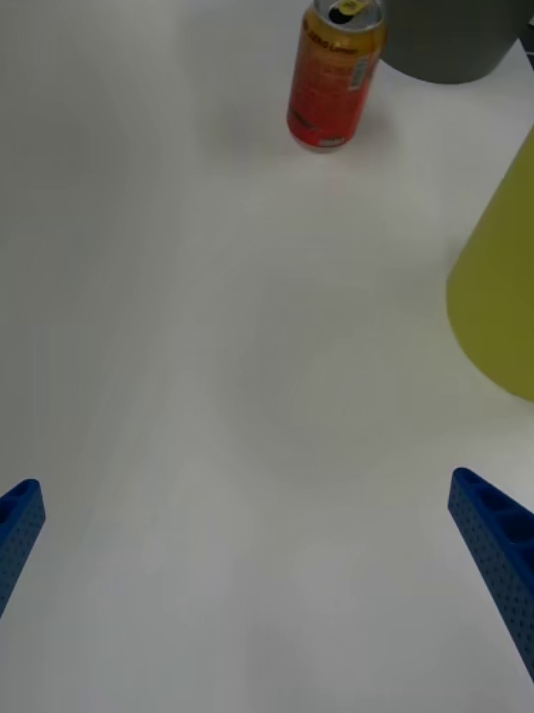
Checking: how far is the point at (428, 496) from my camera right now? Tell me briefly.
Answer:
Seen from the camera, the point at (428, 496) lies at a depth of 15.7 inches.
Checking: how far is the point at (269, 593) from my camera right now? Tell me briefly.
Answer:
Seen from the camera, the point at (269, 593) lies at a depth of 14.5 inches.
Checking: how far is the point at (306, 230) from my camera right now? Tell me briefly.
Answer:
Seen from the camera, the point at (306, 230) lies at a depth of 18.5 inches.
